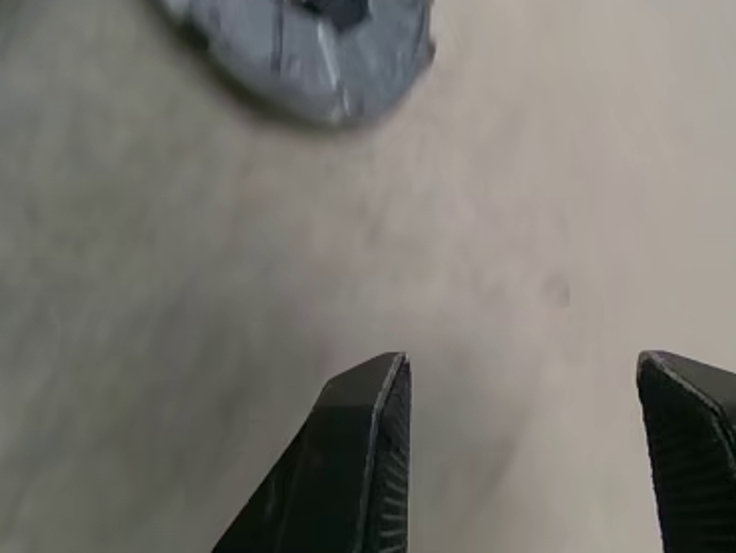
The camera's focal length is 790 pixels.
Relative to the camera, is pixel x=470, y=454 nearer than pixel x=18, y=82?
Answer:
no
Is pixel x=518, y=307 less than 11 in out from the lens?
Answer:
yes
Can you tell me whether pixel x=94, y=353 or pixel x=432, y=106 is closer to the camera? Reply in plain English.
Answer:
Pixel x=94, y=353 sits closer.
